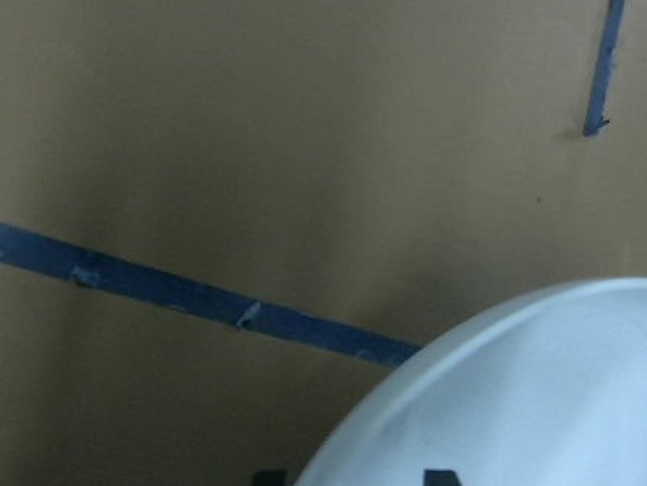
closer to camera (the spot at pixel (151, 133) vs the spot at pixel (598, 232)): the spot at pixel (151, 133)
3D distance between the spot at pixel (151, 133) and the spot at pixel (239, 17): 5 cm
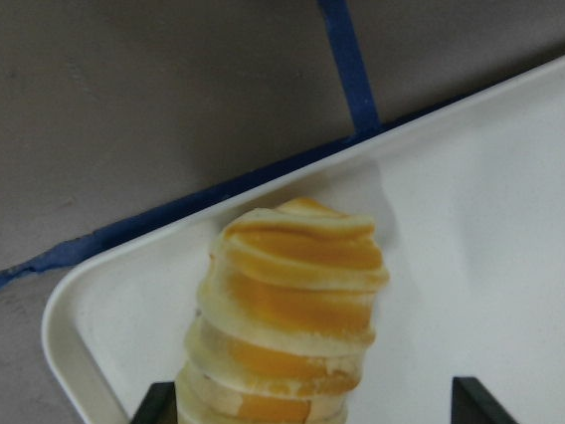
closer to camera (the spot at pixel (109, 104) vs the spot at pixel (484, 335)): the spot at pixel (109, 104)
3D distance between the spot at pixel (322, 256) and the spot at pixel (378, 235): 5 cm
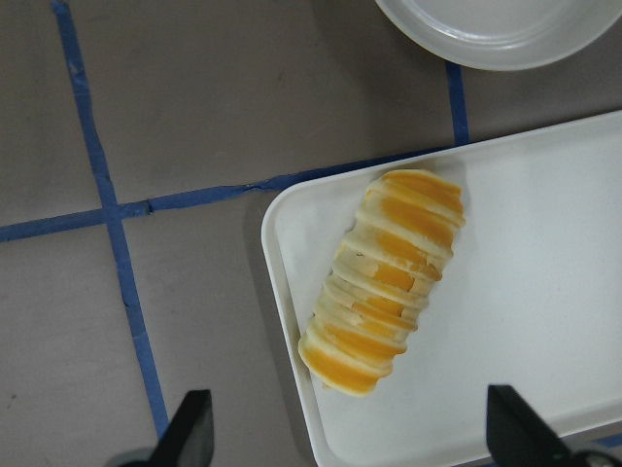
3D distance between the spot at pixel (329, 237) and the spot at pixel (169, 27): 17 cm
